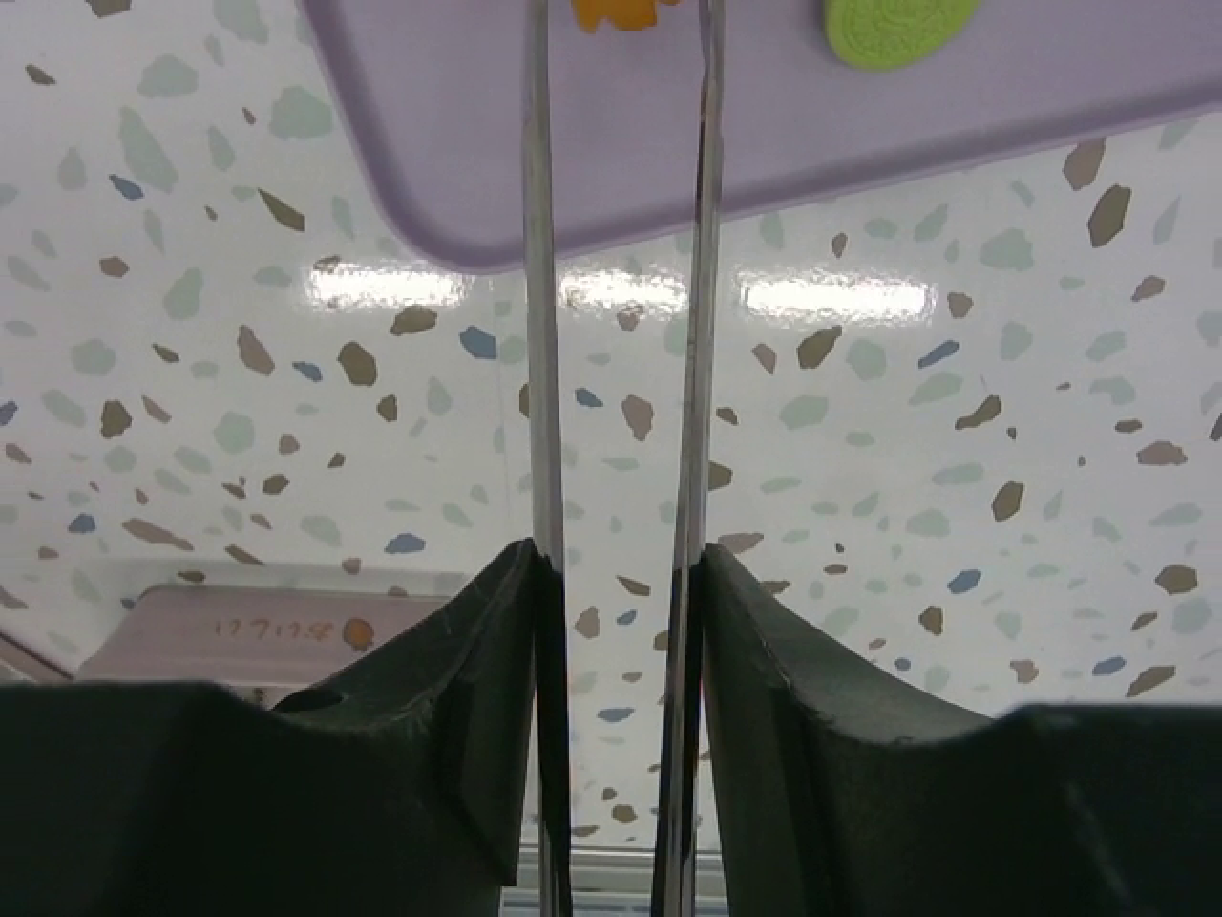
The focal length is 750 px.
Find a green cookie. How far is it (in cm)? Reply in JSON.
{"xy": [871, 33], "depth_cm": 21.3}
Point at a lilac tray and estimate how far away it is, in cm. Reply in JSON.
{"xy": [1037, 75], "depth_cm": 23.1}
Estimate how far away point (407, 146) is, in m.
0.247
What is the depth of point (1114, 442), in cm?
30.3
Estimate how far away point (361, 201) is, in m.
0.260
